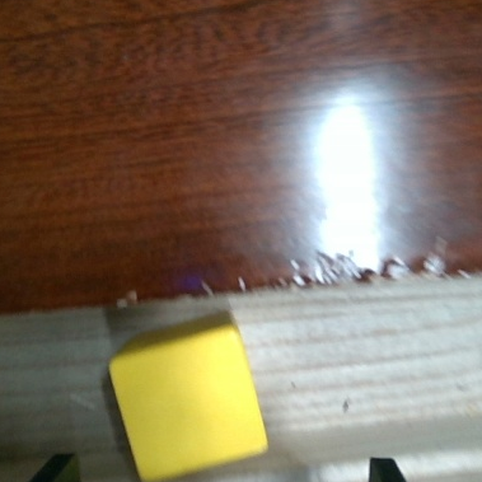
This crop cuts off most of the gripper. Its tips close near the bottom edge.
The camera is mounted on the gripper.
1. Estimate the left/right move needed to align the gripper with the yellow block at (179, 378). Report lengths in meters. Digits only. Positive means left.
0.019
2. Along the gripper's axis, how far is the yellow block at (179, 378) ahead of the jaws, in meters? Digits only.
0.021
